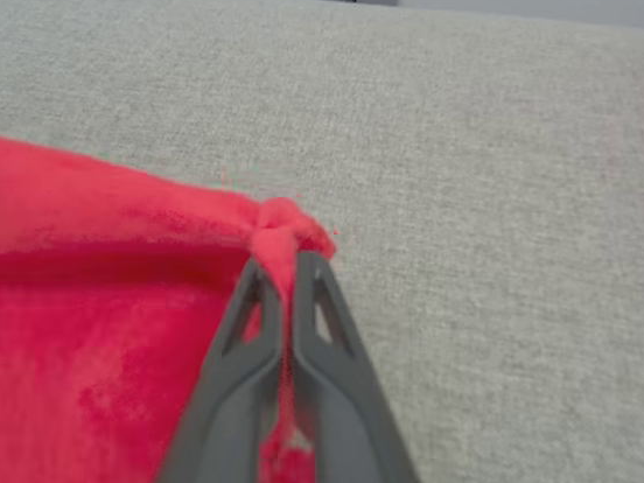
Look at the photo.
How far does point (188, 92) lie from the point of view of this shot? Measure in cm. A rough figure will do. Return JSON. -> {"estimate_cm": 22}
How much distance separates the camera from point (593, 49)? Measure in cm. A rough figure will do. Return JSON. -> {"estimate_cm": 25}
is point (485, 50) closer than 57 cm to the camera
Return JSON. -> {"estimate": true}
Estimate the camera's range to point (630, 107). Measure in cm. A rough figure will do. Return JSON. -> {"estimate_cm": 22}
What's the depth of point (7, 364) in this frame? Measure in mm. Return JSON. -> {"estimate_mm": 138}
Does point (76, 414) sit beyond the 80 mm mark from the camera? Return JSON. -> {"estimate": true}
